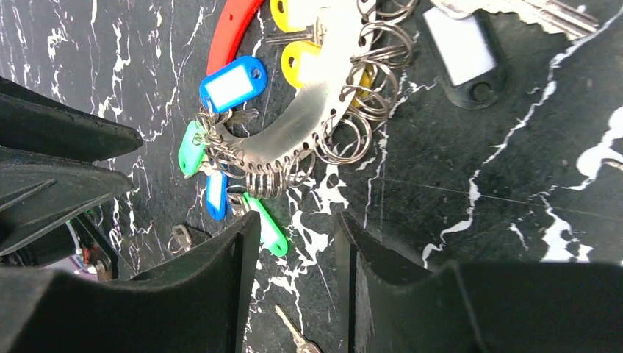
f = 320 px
Input: If the blue tag seen at <236, 84> got shoved toward the small pale-headed key seen at <555, 15>, would it move to the right from the camera's view?
Output: yes
Input: If the gripper always grabs whichever remaining object is closest to the camera, would it grab the small pale-headed key seen at <555, 15> later than the blue tag seen at <236, 84>?
Output: no
Input: If the gripper were lined up over the small pale-headed key seen at <555, 15> but meant to reach the blue tag seen at <236, 84>, which way should it shift in the image, left or right?
Output: left
